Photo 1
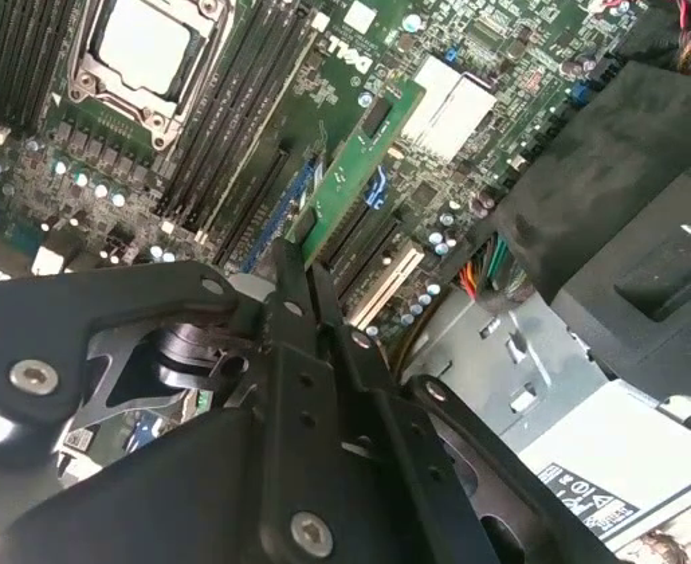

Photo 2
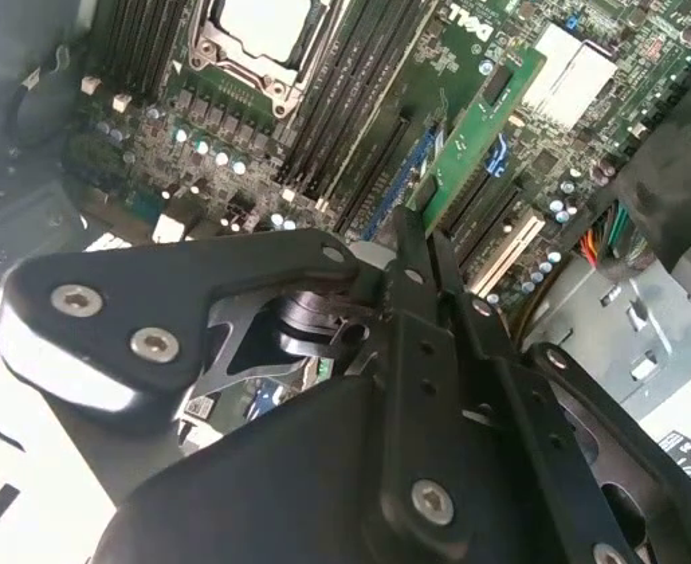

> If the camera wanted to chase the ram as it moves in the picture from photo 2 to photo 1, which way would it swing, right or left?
Left
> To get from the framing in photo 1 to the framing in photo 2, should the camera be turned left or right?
Left
